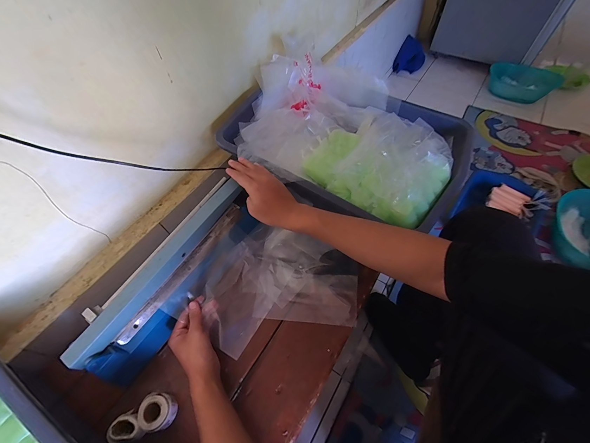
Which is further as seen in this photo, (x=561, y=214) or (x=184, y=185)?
(x=561, y=214)

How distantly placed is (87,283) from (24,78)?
34.8 cm

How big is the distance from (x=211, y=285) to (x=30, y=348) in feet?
1.044

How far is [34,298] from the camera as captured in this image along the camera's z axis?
46.4 cm

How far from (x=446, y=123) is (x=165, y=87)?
59.9 centimetres

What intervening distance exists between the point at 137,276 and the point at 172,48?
41.1 centimetres

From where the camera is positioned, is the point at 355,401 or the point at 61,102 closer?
the point at 61,102

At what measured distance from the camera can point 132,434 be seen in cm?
38.5

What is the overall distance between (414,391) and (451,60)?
1637 mm

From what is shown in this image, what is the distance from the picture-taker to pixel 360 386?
2.202ft

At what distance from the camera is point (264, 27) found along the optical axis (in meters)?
0.645

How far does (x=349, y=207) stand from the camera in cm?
46.3

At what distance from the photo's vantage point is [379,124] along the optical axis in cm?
54.1

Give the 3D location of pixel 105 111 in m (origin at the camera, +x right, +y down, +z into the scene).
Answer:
(-0.317, -0.183, 0.436)

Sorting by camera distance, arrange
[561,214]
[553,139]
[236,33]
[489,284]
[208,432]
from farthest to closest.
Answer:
[553,139] → [561,214] → [236,33] → [208,432] → [489,284]

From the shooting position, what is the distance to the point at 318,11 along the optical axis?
79.7 cm

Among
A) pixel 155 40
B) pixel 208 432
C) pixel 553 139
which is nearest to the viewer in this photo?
pixel 208 432

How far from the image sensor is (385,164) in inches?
16.39

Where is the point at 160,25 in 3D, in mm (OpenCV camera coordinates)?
(-230, -336, 447)

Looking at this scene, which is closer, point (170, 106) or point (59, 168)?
point (59, 168)

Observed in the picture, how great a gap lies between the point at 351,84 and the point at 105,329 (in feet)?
2.299

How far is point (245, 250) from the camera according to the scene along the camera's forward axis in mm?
534

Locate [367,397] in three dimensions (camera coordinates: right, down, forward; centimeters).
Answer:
(18.2, 44.2, 65.6)
